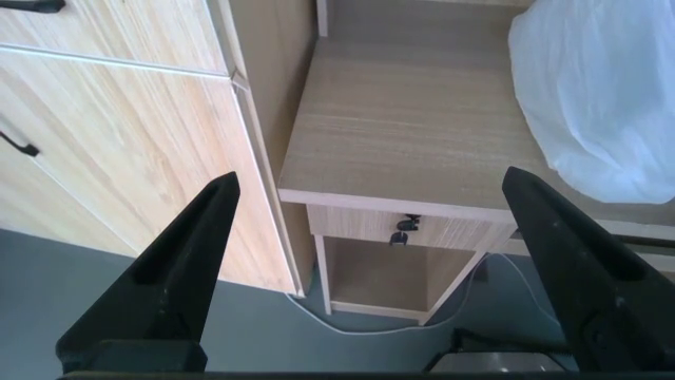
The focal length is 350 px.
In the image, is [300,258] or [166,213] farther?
[300,258]

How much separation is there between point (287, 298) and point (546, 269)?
1013 millimetres

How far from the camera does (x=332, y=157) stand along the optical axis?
1.462ft

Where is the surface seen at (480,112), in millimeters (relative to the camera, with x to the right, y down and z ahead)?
(207, -121, 497)

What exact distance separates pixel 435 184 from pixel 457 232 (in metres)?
0.107

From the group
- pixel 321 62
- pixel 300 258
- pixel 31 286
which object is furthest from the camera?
pixel 31 286

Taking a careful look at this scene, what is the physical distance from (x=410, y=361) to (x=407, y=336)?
0.216ft

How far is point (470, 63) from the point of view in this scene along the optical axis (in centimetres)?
56.1

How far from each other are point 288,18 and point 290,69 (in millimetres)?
71

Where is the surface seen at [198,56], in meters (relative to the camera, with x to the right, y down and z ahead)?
(-0.138, -0.142, 0.352)

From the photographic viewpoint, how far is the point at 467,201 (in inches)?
16.17

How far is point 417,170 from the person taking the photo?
436mm

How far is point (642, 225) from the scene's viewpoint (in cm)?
40.0

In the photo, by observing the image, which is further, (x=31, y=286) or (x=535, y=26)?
(x=31, y=286)

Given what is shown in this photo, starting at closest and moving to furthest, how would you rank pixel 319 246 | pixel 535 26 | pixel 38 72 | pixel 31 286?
pixel 38 72 → pixel 535 26 → pixel 319 246 → pixel 31 286

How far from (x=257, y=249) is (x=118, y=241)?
0.448 metres

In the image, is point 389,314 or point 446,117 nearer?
point 446,117

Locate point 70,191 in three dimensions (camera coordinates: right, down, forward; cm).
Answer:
(-52.8, -1.1, 69.1)

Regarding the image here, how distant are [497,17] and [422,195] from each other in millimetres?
448

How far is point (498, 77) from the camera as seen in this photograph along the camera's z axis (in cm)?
54.2

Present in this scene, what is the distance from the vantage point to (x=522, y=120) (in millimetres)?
489

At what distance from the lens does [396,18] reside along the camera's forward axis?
632 millimetres

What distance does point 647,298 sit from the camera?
7.5 centimetres
